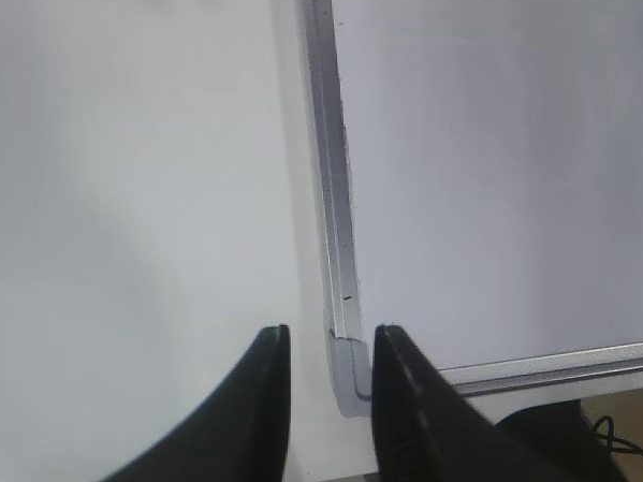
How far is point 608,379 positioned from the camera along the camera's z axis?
14.22 inches

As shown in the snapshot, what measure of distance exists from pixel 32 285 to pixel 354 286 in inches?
7.44

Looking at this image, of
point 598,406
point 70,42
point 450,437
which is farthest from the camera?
point 598,406

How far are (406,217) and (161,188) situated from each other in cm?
15.0

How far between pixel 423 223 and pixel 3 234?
24.7 centimetres

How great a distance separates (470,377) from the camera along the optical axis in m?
0.349

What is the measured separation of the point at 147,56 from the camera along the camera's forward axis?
0.997 feet

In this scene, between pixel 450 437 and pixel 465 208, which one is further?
pixel 465 208

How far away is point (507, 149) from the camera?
334 millimetres

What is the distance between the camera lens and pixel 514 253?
34.3 cm

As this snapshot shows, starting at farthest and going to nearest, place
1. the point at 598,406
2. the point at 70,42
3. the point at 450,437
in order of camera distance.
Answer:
the point at 598,406 → the point at 70,42 → the point at 450,437

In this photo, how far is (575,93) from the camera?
1.101 feet

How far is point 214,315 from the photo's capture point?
1.073ft

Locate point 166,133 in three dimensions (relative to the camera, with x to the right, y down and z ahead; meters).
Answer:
(-0.091, -0.063, 0.310)

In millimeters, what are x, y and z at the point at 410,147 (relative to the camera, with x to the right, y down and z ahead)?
(55, -58, 325)

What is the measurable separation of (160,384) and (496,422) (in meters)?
0.222

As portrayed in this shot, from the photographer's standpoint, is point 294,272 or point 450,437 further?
point 294,272

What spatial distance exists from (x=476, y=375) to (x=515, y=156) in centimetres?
14.4

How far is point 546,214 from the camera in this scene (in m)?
0.343

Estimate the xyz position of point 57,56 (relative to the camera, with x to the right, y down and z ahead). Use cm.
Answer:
(-14.9, -10.4, 29.8)

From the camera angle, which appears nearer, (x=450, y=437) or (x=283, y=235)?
(x=450, y=437)

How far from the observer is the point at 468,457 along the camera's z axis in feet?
0.232

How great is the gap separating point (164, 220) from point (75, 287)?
0.064m
